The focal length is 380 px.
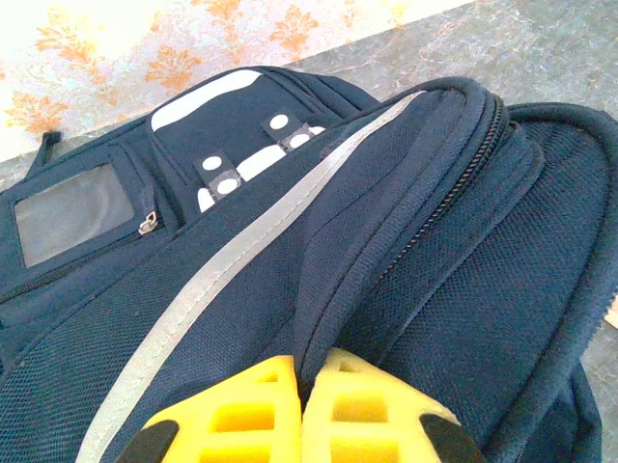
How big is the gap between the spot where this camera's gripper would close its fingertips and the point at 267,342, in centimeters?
2.7

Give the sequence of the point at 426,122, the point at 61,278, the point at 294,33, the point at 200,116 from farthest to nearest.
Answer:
1. the point at 294,33
2. the point at 200,116
3. the point at 61,278
4. the point at 426,122

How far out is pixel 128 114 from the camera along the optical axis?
16.65 inches

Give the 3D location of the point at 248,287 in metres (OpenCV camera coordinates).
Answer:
(-0.019, 0.019, 0.127)

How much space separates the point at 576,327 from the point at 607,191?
38 millimetres

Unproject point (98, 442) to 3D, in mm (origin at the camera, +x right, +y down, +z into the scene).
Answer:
(-62, 63, 113)

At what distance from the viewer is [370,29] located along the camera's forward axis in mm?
469

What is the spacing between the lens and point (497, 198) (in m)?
0.100

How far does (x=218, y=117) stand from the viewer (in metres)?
0.311

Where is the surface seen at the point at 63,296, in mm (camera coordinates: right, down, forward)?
(-168, 45, 262)

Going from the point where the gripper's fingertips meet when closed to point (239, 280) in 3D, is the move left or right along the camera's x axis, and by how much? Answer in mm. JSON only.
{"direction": "left", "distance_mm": 23}

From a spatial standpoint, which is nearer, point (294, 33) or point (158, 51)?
point (158, 51)

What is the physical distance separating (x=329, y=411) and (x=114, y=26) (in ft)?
1.306

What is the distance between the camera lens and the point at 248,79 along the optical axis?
328 mm

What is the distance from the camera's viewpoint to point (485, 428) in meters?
0.080

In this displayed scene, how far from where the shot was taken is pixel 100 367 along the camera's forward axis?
13.3cm

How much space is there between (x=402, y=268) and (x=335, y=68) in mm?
409

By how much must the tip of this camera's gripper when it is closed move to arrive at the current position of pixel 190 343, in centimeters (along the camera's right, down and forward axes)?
(-3.7, 0.1, 2.6)

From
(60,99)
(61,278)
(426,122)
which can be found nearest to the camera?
(426,122)

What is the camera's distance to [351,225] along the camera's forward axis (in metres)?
0.108

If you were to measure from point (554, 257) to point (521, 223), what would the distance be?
0.038 ft

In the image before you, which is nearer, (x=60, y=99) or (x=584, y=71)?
(x=60, y=99)

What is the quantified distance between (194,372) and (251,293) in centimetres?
3.0

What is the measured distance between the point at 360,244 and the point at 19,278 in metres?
0.294

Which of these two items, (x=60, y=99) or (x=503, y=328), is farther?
(x=60, y=99)

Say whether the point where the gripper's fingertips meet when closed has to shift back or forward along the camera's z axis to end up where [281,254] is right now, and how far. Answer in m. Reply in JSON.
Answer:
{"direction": "forward", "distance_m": 0.038}

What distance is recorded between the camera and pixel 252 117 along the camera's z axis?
302mm
